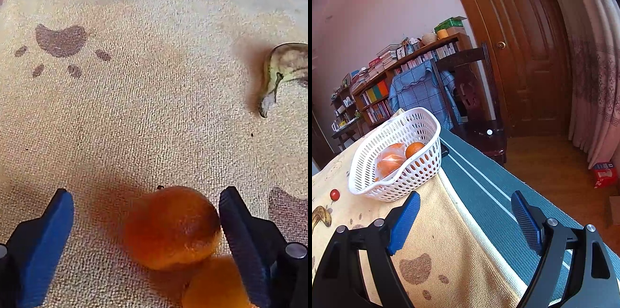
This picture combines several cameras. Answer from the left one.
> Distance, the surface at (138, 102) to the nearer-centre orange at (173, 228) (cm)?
9.6 cm
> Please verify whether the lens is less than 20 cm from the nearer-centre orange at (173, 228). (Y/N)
Y
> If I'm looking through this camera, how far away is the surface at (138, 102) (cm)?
18.2 cm
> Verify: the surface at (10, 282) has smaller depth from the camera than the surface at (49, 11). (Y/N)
Y
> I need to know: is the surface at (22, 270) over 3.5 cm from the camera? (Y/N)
Y
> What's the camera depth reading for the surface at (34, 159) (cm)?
15.0 cm
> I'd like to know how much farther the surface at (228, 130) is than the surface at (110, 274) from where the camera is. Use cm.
5.6 cm
